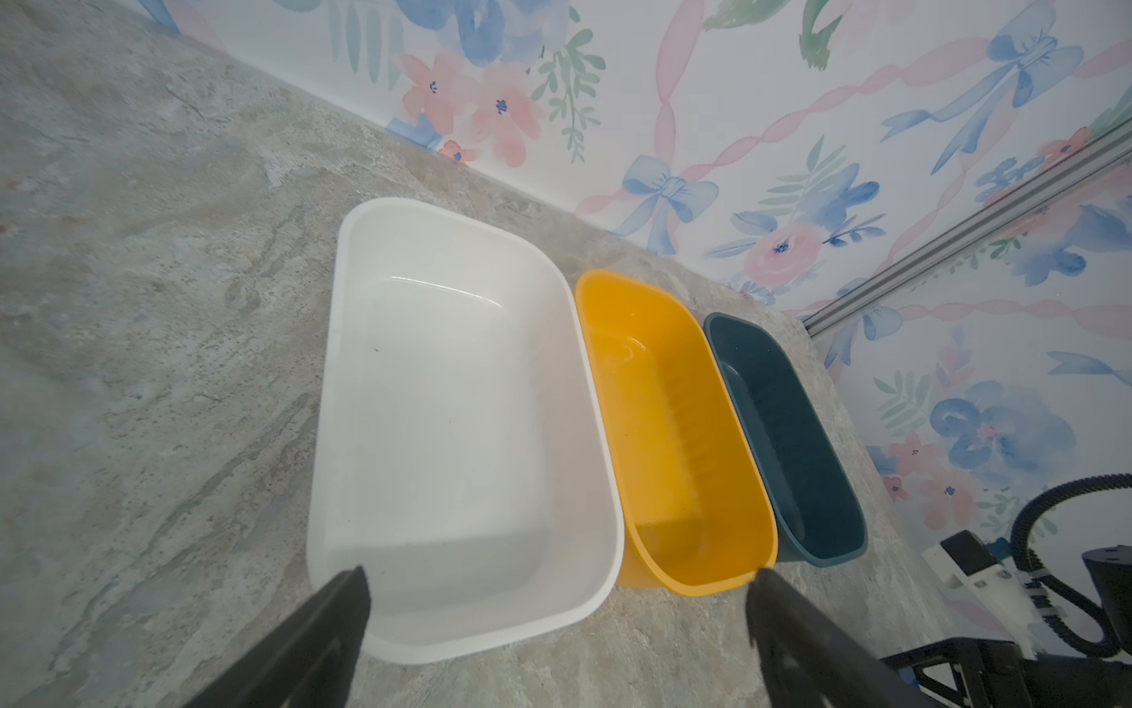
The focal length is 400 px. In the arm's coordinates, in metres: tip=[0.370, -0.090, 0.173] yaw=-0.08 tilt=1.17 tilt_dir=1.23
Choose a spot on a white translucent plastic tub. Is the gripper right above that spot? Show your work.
White translucent plastic tub: at (466, 490)
Where the gripper would land: (426, 630)
Offset right in the image ≈ 0.028 m
Offset up in the image ≈ 0.076 m
Image right, in the arm's axes = (cos(yaw), sin(yaw)) = (cos(-0.08), sin(-0.08)) = (0.997, -0.080)
Image up, in the arm's axes = (-sin(yaw), cos(yaw)) = (0.080, 0.997)
Move = offset right · image right + offset up · image up = 0.028 · (0.997, -0.080) + 0.076 · (0.080, 0.997) = (0.034, 0.074) m
Goal = tip + move = (0.370, -0.090) + (0.034, 0.074) = (0.404, -0.016) m
Distance to move = √(0.034² + 0.074²) = 0.081 m
Lined up (within 0.02 m)? 0.081 ≥ 0.02, so no
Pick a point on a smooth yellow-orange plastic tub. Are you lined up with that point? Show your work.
Smooth yellow-orange plastic tub: at (701, 534)
Where the gripper would land: (426, 630)
Offset right in the image ≈ 0.251 m
Offset up in the image ≈ 0.078 m
Image right, in the arm's axes = (cos(yaw), sin(yaw)) = (cos(-0.08), sin(-0.08)) = (0.997, -0.080)
Image up, in the arm's axes = (-sin(yaw), cos(yaw)) = (0.080, 0.997)
Move = offset right · image right + offset up · image up = 0.251 · (0.997, -0.080) + 0.078 · (0.080, 0.997) = (0.256, 0.058) m
Goal = tip + move = (0.370, -0.090) + (0.256, 0.058) = (0.626, -0.032) m
Distance to move = √(0.256² + 0.058²) = 0.262 m
Lined up (within 0.02 m)? 0.262 ≥ 0.02, so no
